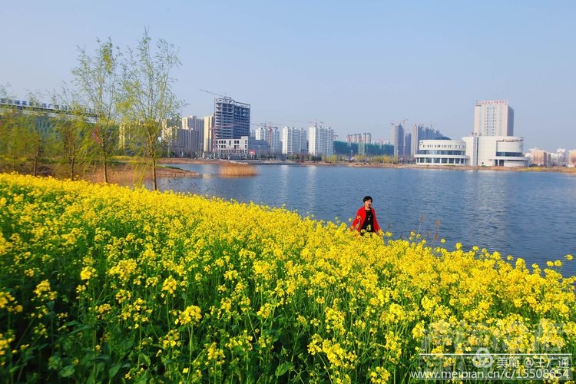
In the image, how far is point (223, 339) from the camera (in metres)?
3.59

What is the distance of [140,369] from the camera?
339cm

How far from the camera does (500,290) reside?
593cm

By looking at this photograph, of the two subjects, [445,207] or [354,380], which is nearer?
[354,380]

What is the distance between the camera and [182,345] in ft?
12.0

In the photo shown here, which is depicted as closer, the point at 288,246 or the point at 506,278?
the point at 506,278

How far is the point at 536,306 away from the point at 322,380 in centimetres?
358

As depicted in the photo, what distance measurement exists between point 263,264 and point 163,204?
726cm

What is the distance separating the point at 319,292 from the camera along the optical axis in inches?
207

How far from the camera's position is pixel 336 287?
17.3ft

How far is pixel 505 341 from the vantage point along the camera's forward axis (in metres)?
3.76

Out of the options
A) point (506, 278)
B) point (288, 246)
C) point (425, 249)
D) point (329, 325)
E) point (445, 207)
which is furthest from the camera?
point (445, 207)

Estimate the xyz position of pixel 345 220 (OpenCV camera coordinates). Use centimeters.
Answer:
(341, 165, 2302)

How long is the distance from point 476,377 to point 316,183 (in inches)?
2119

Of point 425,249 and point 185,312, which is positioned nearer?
point 185,312

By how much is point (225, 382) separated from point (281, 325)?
1212mm

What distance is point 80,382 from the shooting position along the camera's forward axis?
10.3 feet

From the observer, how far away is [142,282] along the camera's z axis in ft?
16.8

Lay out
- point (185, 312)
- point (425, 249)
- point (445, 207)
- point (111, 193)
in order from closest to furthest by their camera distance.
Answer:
point (185, 312)
point (425, 249)
point (111, 193)
point (445, 207)

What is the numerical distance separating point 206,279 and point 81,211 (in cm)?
515

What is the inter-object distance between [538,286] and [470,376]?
312cm

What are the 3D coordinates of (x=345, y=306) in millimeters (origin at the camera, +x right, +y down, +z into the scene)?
(712, 1419, 4871)

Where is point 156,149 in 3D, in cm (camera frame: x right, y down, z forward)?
(-627, -203, 1862)
